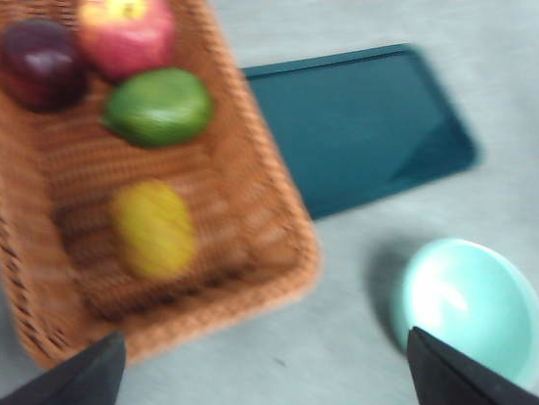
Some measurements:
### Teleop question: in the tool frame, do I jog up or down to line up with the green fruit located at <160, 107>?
up

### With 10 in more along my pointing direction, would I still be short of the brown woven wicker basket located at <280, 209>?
no

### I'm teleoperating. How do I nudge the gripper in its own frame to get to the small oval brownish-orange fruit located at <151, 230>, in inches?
left by 3.1; down by 1.1; forward by 6.8

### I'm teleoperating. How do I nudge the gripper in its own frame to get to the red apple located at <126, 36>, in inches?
left by 4.1; up by 3.6; forward by 9.7

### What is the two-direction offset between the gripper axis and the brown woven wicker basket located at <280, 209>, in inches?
right by 0.3; down by 1.0

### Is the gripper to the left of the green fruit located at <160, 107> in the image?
no

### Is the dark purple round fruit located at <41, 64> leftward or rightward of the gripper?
left

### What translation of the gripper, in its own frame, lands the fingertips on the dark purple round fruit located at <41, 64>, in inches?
left by 6.2; up by 2.9; forward by 8.8

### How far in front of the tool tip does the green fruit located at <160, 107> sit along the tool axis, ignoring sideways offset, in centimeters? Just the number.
23.4

